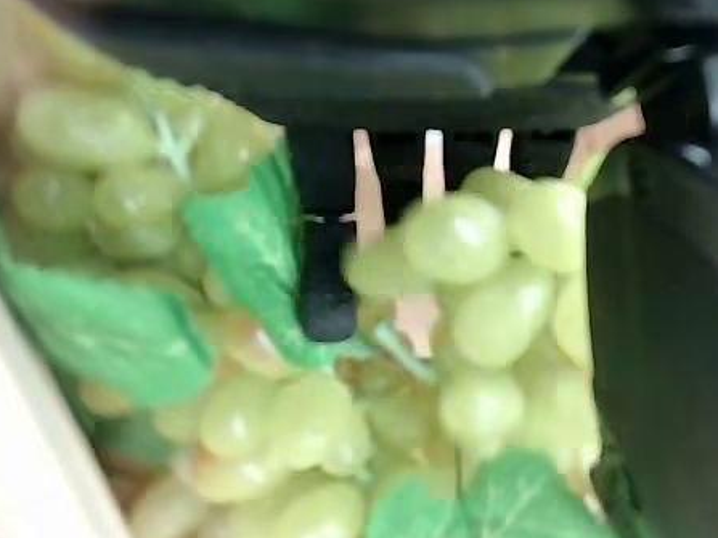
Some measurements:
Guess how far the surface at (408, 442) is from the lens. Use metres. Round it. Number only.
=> 0.14
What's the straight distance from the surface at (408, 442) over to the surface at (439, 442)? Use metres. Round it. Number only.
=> 0.01
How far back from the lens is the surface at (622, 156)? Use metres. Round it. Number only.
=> 0.06
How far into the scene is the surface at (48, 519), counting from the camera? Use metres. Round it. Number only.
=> 0.11
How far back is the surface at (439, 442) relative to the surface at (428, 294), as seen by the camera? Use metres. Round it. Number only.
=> 0.02
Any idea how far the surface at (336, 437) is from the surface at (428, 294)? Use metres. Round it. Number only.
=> 0.05
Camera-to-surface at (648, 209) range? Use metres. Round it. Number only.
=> 0.06
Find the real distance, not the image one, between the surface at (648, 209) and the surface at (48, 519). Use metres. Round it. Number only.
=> 0.12
